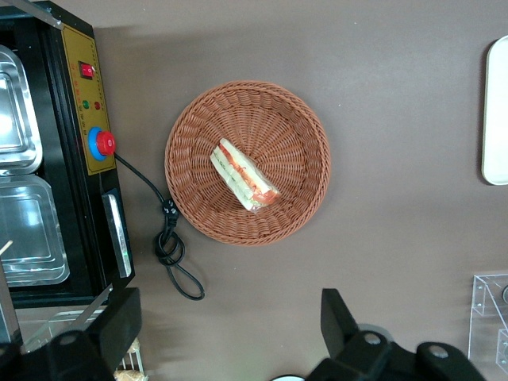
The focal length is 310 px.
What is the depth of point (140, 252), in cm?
64.6
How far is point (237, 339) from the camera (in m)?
0.687
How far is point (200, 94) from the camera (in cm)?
52.0
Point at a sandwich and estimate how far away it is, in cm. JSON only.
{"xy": [244, 175], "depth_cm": 50.6}
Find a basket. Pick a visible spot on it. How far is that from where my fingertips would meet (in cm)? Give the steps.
Where the fingertips would meet: pixel (233, 293), depth: about 16.3 cm
Basket: pixel (294, 120), depth: about 54.9 cm
Ahead = object depth - fingertip depth = 54.9 - 16.3 = 38.6 cm
Right of the fingertips: about 8.1 cm
Down from the fingertips: about -18.5 cm
Distance = sqrt(ahead^2 + right^2 + down^2) = sqrt(38.6^2 + 8.1^2 + (-18.5)^2) = 43.6 cm
